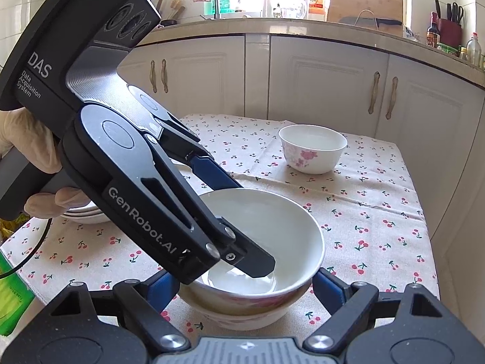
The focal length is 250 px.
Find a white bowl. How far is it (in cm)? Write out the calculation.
Position in the image: (305, 152)
Edge pixels: (282, 148), (343, 150)
Size in pixels = √((343 − 282)² + (150 − 148)²) = 61 px
Physical size ≈ 9.1 cm
Depth = focal length × physical size ÷ size in pixels = 250 × 9.1 ÷ 61 = 37.3 cm
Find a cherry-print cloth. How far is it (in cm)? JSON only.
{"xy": [365, 206], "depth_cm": 31.6}
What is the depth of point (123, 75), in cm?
92.1
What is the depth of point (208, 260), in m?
0.092
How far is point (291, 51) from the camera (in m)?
0.675
